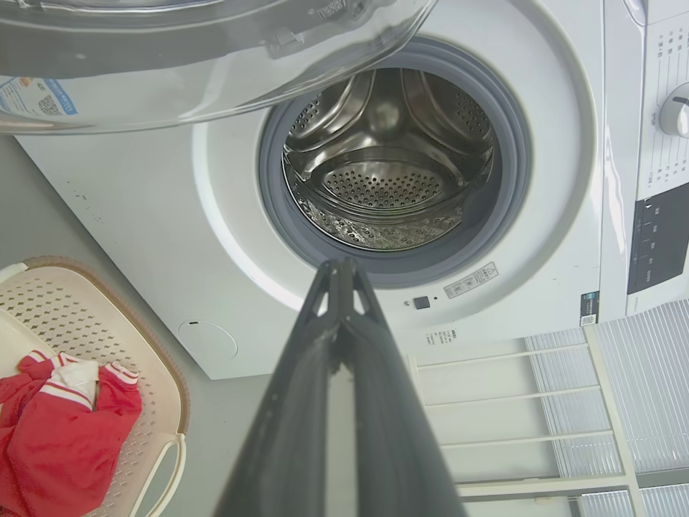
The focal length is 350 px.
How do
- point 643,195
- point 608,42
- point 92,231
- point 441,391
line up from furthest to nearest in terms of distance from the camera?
point 441,391 → point 92,231 → point 643,195 → point 608,42

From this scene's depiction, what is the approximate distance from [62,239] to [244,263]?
281mm

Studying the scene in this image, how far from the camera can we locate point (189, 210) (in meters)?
0.50

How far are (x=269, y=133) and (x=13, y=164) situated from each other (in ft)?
1.25

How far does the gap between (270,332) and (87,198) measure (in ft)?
1.15

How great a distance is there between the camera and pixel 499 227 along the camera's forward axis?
0.47 m

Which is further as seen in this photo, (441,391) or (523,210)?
(441,391)

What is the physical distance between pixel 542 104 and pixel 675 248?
30.2 cm

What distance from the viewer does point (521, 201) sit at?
0.45 m

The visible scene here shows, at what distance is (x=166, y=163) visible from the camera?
46.0cm

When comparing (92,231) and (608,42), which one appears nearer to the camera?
(608,42)

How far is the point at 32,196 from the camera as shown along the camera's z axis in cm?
50.1

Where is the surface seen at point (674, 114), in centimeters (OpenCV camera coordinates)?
(36.2, -15.8, 36.0)

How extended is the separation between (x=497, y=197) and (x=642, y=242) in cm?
21.2

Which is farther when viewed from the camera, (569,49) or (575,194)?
(575,194)

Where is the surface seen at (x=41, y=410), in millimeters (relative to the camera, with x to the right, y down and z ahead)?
(-332, 167, 376)

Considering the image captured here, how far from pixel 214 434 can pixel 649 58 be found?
0.93 meters

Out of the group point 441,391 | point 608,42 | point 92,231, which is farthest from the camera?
point 441,391

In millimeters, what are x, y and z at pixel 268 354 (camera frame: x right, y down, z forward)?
(-140, 178, 658)

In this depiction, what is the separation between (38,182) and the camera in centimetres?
51.1

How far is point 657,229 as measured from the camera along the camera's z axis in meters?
0.45

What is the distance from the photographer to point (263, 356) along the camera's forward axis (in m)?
0.67

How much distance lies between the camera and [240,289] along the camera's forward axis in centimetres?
57.2
